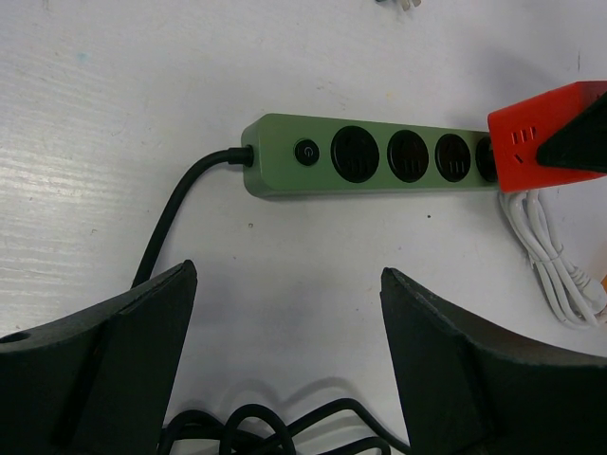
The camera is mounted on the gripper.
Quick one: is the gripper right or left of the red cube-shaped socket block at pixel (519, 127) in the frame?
left

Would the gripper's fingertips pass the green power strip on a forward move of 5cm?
nope

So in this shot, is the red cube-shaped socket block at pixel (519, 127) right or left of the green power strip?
right

